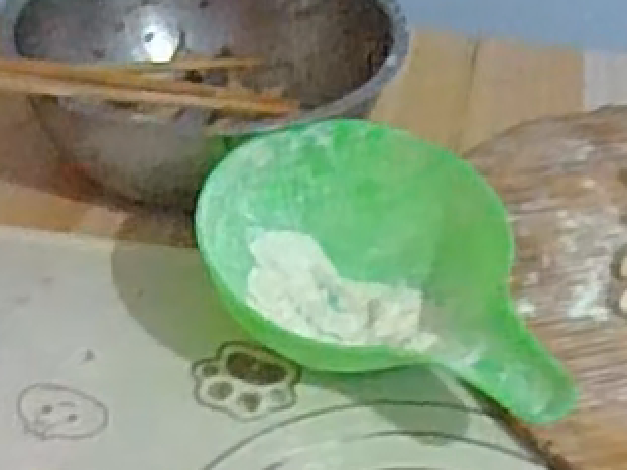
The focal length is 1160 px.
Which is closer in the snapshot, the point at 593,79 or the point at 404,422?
the point at 404,422

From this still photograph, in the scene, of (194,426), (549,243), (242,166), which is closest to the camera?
(194,426)

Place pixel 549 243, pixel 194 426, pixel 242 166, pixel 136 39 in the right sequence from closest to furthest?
pixel 194 426 < pixel 242 166 < pixel 549 243 < pixel 136 39

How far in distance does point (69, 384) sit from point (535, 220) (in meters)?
0.27

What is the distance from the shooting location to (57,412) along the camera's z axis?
51.9cm

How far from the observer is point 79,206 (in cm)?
63.7

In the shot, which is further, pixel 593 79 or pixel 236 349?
pixel 593 79

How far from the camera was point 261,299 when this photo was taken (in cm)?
57.5

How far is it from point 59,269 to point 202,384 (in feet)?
0.35

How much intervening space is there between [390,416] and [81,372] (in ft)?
0.47

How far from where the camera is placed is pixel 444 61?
0.79 m

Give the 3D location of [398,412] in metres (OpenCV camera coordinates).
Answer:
(0.038, 0.080, 0.535)

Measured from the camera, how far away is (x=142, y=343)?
22.08 inches

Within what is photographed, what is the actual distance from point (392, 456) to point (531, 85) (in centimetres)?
33.9

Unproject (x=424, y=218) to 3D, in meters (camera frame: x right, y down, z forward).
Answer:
(0.055, -0.008, 0.589)

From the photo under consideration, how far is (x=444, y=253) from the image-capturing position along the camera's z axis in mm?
582

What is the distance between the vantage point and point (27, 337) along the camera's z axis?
0.55 m

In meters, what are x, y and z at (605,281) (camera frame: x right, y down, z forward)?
(0.145, 0.023, 0.597)

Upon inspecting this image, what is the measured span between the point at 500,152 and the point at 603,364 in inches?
7.22

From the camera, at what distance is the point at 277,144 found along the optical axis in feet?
1.91

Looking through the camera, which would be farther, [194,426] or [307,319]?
[307,319]

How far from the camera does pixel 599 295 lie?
1.930 ft

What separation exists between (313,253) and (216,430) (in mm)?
123
